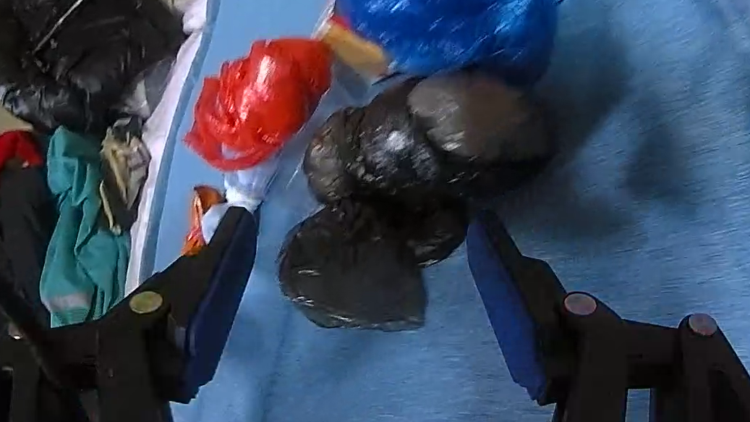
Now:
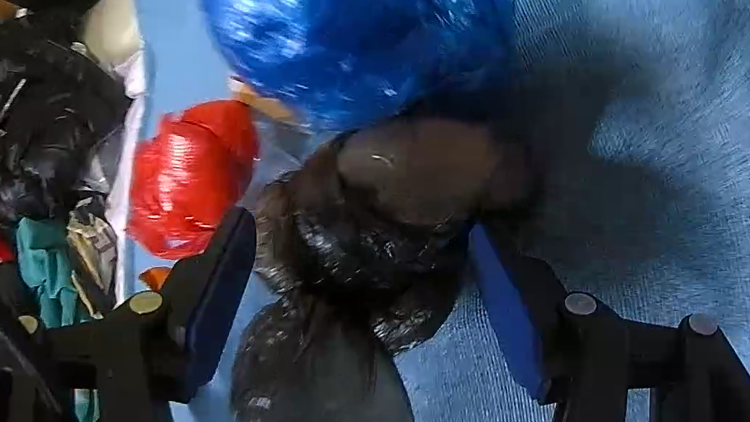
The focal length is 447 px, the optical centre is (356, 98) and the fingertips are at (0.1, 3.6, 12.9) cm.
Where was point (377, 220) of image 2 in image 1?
[427, 146]
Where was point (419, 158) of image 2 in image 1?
[467, 105]
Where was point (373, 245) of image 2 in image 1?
[420, 166]
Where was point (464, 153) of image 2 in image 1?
[501, 108]
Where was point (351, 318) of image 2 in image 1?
[391, 222]
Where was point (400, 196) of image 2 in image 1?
[448, 131]
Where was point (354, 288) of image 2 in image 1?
[397, 201]
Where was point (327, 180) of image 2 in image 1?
[396, 110]
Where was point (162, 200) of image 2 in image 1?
[240, 111]
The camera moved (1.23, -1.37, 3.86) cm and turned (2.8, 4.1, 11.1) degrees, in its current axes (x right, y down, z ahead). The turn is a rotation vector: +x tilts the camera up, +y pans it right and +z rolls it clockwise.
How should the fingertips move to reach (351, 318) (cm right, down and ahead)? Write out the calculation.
Match in image 1: (391, 222)
Lens distortion: too large to triangulate
Estimated depth ≈ 11.6 cm
Right of the camera ≈ -0.1 cm
Down from the camera ≈ 6.3 cm
From the fingertips = (right, down, depth) - fingertips = (-0.1, 6.3, 11.6) - (0.1, 3.6, 12.9) = (-0.2, 2.7, -1.3) cm
Between the fingers? no
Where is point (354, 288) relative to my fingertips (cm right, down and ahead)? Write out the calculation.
Match in image 1: (397, 201)
Lens distortion: too large to triangulate
Estimated depth ≈ 11.8 cm
Right of the camera ≈ 0.0 cm
Down from the camera ≈ 5.4 cm
From the fingertips = (right, down, depth) - fingertips = (0.0, 5.4, 11.8) - (0.1, 3.6, 12.9) = (-0.1, 1.8, -1.1) cm
Between the fingers? maybe
